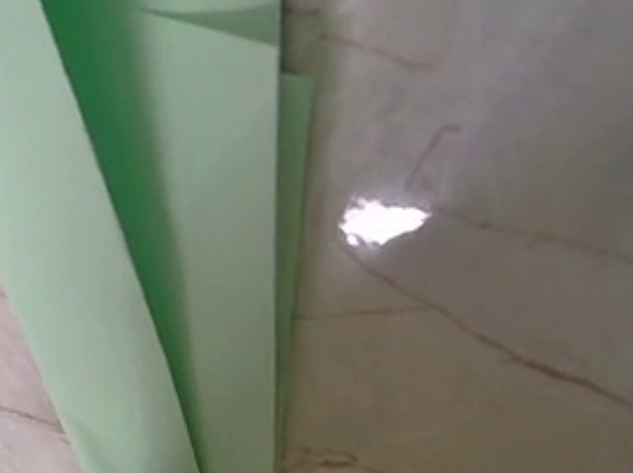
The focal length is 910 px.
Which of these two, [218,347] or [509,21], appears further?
[218,347]

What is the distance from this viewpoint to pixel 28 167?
0.079 meters

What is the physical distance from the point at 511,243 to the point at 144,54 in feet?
0.095

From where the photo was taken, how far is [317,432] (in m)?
0.074

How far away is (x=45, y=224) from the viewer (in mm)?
81

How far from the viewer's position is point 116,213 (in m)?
0.074

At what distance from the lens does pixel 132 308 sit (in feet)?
0.254

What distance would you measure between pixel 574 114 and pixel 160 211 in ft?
0.105

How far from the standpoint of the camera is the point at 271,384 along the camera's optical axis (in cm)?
7.2

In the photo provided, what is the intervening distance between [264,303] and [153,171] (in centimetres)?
1.3

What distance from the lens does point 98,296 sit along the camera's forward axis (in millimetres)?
80

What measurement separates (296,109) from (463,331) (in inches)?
0.72

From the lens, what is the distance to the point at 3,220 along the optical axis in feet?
0.279

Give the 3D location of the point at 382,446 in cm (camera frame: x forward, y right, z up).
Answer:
(7.0, 0.5, -1.6)

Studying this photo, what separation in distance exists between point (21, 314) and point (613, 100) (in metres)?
0.061

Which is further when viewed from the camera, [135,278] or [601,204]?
[135,278]

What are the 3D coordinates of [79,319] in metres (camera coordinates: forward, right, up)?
(0.083, -0.022, -0.008)

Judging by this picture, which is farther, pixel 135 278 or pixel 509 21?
pixel 135 278

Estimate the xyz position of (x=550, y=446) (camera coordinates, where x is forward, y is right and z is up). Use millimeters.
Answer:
(62, 15, -14)

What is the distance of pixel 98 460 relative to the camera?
9.1cm
